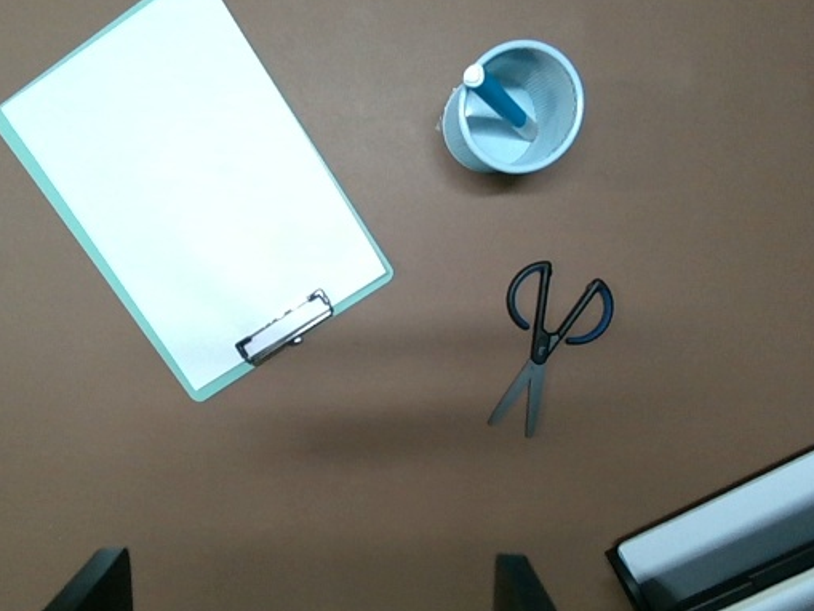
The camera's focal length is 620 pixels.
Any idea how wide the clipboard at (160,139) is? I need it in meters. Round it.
0.31
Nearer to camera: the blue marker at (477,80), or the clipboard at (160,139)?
blue marker
